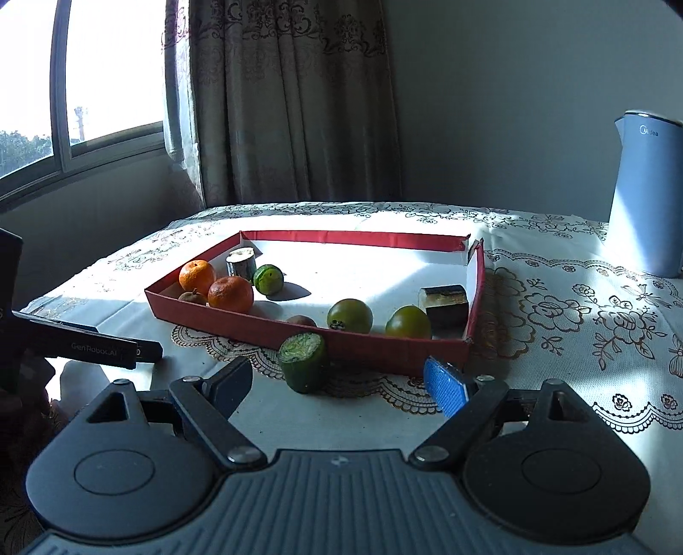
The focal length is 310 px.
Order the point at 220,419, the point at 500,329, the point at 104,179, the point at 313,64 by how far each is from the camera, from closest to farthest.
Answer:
1. the point at 220,419
2. the point at 500,329
3. the point at 104,179
4. the point at 313,64

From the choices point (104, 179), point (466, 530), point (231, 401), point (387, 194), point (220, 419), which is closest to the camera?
point (466, 530)

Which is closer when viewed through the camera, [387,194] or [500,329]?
[500,329]

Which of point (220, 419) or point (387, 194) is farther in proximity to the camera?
point (387, 194)

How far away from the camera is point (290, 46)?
797 mm

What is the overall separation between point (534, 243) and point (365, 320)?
0.32 m

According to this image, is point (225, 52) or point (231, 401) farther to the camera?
point (225, 52)

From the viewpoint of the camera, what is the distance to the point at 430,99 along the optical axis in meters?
1.08

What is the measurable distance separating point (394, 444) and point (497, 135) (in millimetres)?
1161

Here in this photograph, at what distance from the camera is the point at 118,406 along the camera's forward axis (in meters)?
0.07

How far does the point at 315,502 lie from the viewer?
0.04 metres

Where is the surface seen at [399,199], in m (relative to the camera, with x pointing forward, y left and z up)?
(1.353, -0.271, 0.375)

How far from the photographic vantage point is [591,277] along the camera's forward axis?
0.975ft

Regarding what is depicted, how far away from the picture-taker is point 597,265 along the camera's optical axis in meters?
0.32

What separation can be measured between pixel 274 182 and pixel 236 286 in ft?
2.37

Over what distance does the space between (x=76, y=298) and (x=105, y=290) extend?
6.3 centimetres

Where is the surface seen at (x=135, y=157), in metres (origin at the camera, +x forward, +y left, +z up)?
(0.786, 0.623, 0.391)

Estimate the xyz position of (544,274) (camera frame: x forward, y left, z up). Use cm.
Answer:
(31.7, -24.1, 1.2)

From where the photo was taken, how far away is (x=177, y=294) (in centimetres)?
33.4

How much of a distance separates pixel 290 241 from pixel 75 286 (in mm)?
404

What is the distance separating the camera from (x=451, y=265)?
0.34 metres

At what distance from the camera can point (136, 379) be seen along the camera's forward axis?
0.22 m

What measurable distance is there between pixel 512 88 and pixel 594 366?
43.05 inches
